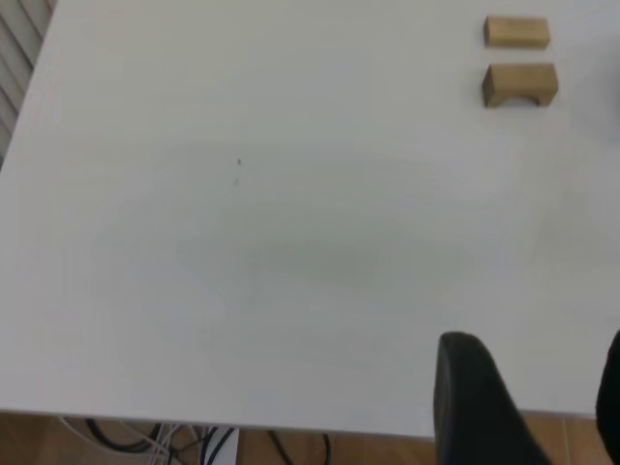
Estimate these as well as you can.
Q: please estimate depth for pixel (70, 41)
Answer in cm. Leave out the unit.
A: 61.3
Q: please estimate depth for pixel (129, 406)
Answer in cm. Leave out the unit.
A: 45.5
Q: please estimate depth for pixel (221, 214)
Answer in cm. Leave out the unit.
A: 52.4
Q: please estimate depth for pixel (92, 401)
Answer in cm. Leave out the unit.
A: 45.7
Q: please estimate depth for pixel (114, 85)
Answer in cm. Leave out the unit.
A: 58.7
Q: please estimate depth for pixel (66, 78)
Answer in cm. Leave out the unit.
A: 59.1
